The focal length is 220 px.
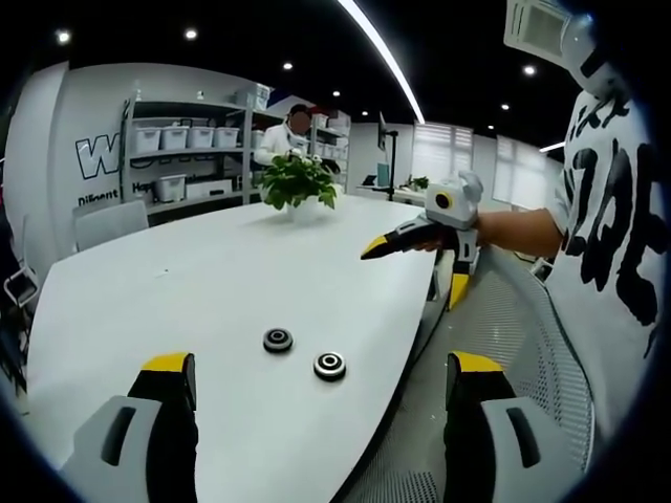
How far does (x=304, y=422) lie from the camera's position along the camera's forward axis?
194mm

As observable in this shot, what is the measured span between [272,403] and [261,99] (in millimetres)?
3145

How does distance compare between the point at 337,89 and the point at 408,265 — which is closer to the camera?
the point at 408,265

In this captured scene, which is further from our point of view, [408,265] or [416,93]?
[416,93]

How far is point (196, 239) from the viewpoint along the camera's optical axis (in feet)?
2.37

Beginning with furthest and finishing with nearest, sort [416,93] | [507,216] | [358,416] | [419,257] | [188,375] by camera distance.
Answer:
[416,93], [419,257], [507,216], [358,416], [188,375]

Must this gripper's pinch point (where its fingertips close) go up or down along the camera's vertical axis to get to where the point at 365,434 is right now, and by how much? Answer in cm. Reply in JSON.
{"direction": "down", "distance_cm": 13.8}

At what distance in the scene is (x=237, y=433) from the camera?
16.6cm

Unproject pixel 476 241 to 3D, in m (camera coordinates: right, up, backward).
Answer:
(0.211, 0.019, -0.268)

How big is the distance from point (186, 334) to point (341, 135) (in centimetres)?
465.3

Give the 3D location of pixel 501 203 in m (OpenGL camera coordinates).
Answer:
(4.105, 1.213, -4.008)

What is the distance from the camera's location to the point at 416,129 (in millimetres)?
4555

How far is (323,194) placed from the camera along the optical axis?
0.93m

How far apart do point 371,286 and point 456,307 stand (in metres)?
0.21

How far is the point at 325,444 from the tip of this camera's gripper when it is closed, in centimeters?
15.0

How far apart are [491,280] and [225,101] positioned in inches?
134.94

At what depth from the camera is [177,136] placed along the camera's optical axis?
1.55 metres

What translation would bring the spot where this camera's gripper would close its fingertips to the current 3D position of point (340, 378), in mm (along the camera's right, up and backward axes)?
(11, -104, -144)

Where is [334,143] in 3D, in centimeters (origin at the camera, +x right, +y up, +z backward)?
(12.4, 240.6, -436.0)

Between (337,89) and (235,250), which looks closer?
(235,250)

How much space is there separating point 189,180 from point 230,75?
1656 mm

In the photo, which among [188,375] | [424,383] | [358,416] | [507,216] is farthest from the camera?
[507,216]

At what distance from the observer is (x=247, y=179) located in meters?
2.54

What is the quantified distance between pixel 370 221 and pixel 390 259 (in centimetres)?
47.3

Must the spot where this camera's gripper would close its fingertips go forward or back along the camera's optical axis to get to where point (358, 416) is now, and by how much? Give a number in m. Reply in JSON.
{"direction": "forward", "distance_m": 0.090}

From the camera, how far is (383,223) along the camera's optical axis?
107.3 cm

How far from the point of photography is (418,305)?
0.43 meters
